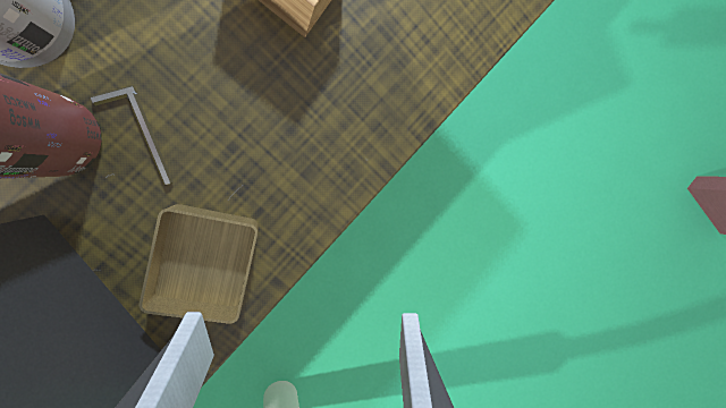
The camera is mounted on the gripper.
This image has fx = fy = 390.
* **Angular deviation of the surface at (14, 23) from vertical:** 0 degrees
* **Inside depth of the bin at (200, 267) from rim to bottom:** 3 cm
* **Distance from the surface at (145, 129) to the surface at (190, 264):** 10 cm
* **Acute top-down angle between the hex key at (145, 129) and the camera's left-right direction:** 71 degrees
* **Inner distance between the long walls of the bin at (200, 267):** 6 cm
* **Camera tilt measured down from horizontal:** 75 degrees
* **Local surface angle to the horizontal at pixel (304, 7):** 89 degrees
